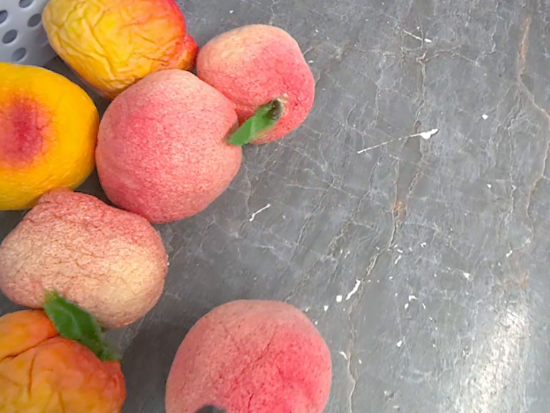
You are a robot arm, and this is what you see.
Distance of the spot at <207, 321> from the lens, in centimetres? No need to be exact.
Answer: 24
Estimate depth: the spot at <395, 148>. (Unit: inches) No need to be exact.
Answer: 13
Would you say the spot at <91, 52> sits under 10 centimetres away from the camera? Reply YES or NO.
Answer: NO.
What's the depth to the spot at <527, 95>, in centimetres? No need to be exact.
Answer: 37
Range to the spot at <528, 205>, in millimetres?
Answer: 333
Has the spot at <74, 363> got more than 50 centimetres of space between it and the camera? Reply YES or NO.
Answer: NO.
